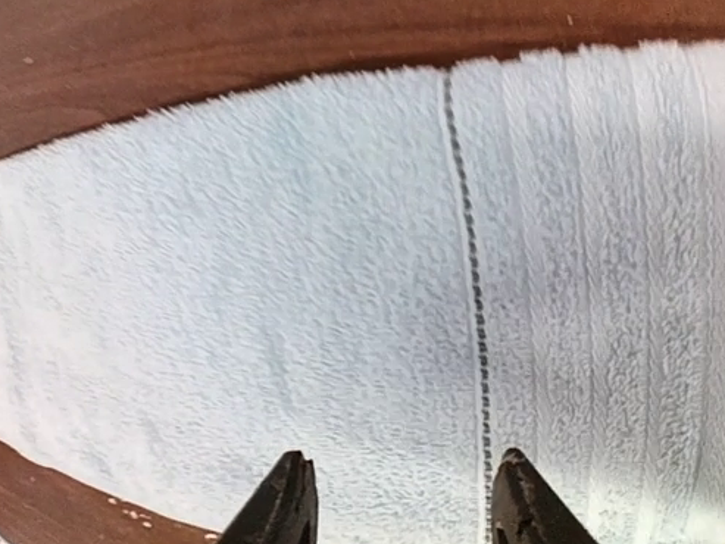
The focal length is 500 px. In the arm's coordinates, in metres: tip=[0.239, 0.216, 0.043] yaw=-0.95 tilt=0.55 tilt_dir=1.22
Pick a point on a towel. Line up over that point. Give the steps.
Towel: at (402, 275)
Where the gripper would land: (449, 407)
Gap right in the image ≈ -0.013 m
Gap up in the image ≈ 0.037 m
Image right, in the arm's axes = (cos(yaw), sin(yaw)) = (cos(-0.95), sin(-0.95)) = (0.582, -0.813)
Image up, in the arm's axes = (-sin(yaw), cos(yaw)) = (0.813, 0.582)
Move = gap right × image right + gap up × image up = -0.013 × (0.582, -0.813) + 0.037 × (0.813, 0.582) = (0.023, 0.032) m
New position = tip + move = (0.239, 0.216) + (0.023, 0.032) = (0.262, 0.248) m
Length of the move = √(0.023² + 0.032²) = 0.039 m
Lined up already (within 0.02 m)? 0.039 ≥ 0.02, so no
